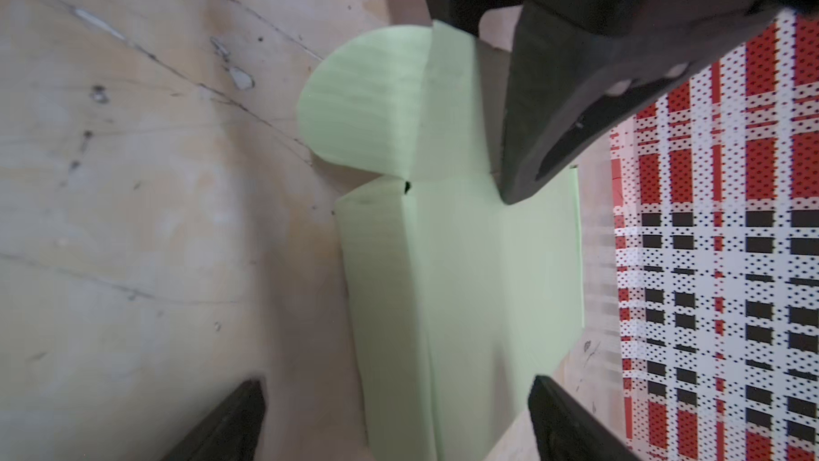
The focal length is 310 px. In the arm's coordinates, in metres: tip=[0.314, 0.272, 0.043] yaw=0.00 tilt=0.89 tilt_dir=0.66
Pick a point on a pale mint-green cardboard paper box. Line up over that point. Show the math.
Pale mint-green cardboard paper box: at (412, 76)
Going straight down, the gripper lands at: (330, 368)
Gap right in the picture ~ -0.007 m (as if seen from straight overhead; perspective puts the point's pixel right of the landing spot)
Gap up in the picture ~ 0.086 m
Picture right, in the arm's axes = (cos(yaw), sin(yaw)) = (cos(0.00), sin(0.00)) = (1.000, 0.000)
Picture up, in the arm's axes = (-sin(yaw), cos(yaw)) = (0.000, 1.000)
Move = gap right * picture right + gap up * picture up = -0.007 * (1.000, 0.000) + 0.086 * (0.000, 1.000) = (-0.007, 0.086) m
New position = tip + move = (0.314, 0.272) + (-0.007, 0.086) = (0.307, 0.358) m
Distance to move = sqrt((-0.007)**2 + 0.086**2) = 0.086 m
Lined up before the move (within 0.02 m)? 0.086 >= 0.02, so no
